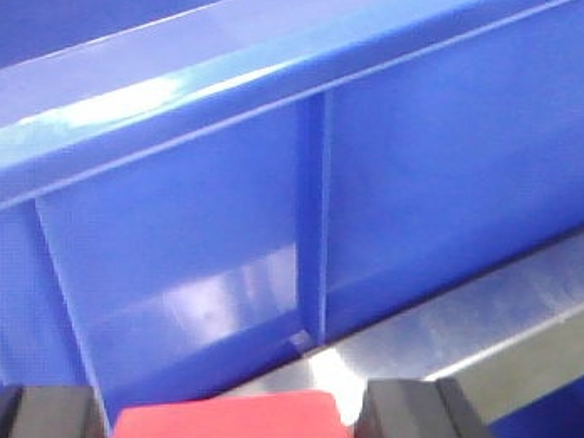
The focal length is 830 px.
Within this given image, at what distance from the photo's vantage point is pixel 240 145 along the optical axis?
279mm

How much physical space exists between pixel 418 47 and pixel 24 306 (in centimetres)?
15.8

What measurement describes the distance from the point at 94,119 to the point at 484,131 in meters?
0.17

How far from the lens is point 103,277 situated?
0.28 metres

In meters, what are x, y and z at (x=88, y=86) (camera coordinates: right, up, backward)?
(-0.135, 0.088, -0.541)

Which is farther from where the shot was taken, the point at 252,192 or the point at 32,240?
the point at 252,192

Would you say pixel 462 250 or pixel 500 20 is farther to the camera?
pixel 462 250

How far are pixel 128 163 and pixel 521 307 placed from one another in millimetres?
204

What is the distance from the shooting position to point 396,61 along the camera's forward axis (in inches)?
11.07

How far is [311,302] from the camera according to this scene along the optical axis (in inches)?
13.77

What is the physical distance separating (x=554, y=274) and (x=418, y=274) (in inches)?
2.53

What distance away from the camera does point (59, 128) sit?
23.2 centimetres

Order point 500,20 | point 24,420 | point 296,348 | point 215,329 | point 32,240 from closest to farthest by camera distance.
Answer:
point 24,420 → point 32,240 → point 500,20 → point 215,329 → point 296,348

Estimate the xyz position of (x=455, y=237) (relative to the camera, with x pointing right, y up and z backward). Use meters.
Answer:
(0.073, -0.008, -0.380)

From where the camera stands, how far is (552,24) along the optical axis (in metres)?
0.33

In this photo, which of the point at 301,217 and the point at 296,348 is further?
the point at 296,348

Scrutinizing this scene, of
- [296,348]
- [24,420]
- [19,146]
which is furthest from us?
[296,348]

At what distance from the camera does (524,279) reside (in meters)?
0.39

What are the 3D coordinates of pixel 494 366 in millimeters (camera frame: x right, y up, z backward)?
(88, -64, -369)

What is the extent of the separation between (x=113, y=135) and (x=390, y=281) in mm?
176

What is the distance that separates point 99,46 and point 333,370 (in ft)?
1.08

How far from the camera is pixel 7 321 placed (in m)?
0.27

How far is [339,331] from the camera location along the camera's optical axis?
0.38 metres
